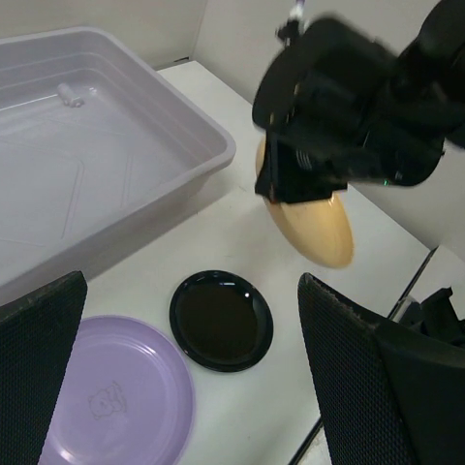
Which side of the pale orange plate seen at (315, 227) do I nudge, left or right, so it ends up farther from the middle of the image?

left

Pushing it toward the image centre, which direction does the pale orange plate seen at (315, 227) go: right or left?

left

